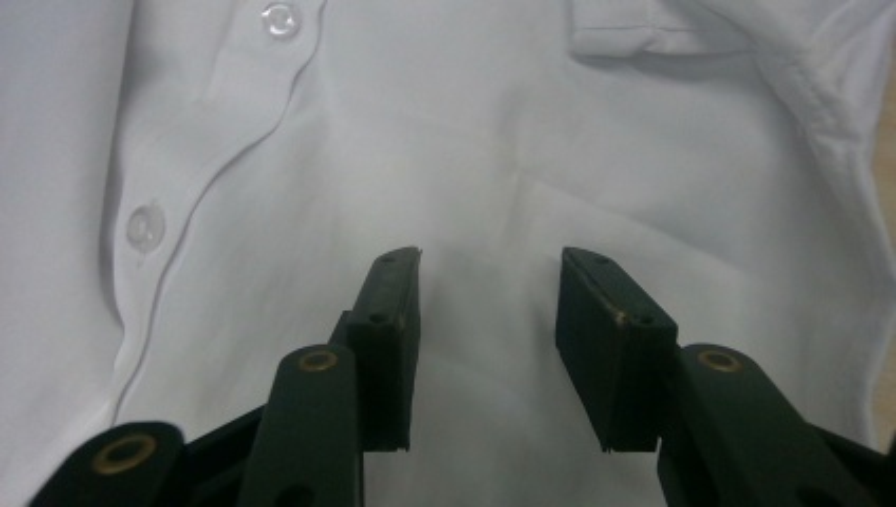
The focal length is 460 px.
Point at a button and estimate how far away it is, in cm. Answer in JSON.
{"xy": [146, 218], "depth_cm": 12.0}
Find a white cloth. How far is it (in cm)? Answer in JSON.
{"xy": [442, 125], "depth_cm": 11.2}
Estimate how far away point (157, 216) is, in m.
0.118
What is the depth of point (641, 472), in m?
0.090
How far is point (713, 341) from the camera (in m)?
0.095
